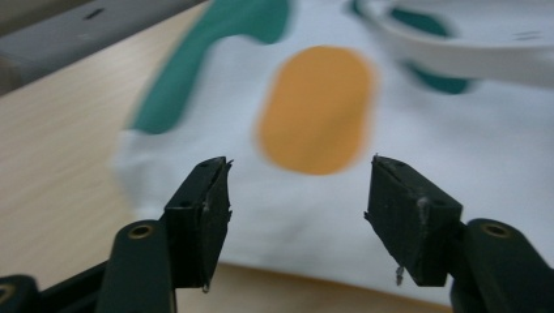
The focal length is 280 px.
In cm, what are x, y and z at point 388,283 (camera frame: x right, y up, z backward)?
(6.3, -7.2, -16.0)

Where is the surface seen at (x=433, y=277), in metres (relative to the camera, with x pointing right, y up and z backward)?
(0.041, -0.032, -0.074)

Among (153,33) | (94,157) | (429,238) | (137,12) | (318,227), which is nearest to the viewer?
(429,238)

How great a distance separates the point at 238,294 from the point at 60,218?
0.509 feet

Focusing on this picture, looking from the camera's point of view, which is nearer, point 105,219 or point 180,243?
point 180,243

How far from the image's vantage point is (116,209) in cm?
21.6

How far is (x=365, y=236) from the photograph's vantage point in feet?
0.570

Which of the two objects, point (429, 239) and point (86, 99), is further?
point (86, 99)

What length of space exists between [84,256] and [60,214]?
0.048 metres

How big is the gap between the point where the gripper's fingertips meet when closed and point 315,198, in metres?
0.080

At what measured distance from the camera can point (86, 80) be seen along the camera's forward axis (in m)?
0.321

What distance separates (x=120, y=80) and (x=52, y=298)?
303mm

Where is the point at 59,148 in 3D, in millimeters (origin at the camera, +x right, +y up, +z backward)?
(-203, 8, -262)

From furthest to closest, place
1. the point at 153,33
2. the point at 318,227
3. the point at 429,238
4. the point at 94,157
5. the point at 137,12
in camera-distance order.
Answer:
1. the point at 137,12
2. the point at 153,33
3. the point at 94,157
4. the point at 318,227
5. the point at 429,238

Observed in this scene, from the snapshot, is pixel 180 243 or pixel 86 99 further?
pixel 86 99

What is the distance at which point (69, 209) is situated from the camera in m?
0.221

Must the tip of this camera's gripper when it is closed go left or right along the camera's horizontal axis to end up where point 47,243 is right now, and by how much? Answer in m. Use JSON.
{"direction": "left", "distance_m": 0.178}

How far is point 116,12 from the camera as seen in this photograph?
182.4 cm

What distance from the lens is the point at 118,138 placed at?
0.260 meters

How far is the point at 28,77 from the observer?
148.3 cm

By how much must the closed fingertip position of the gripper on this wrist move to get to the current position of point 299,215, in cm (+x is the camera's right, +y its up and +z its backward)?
(0.5, -3.1, -7.2)

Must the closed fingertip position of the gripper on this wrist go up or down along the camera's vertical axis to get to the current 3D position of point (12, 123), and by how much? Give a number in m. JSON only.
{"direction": "up", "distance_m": 0.042}

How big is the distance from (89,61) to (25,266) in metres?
0.248

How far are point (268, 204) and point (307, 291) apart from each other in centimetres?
5.9

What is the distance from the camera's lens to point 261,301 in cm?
16.8

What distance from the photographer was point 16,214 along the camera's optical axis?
224 mm

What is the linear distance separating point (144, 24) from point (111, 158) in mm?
1772
